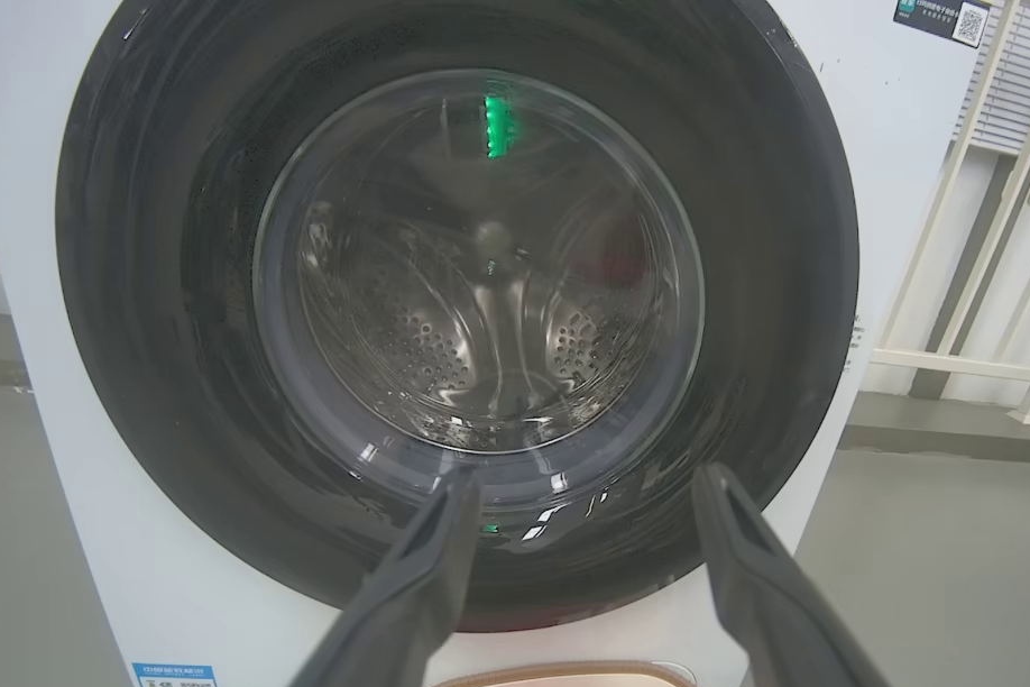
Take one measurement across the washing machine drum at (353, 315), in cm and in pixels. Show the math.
Real size ≈ 46.9 cm
Edges: (69, 315), (852, 315)
Size in pixels = 852 - 69 = 783 px
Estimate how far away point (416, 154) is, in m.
0.337
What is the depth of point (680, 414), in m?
0.404
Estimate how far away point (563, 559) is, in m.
0.417
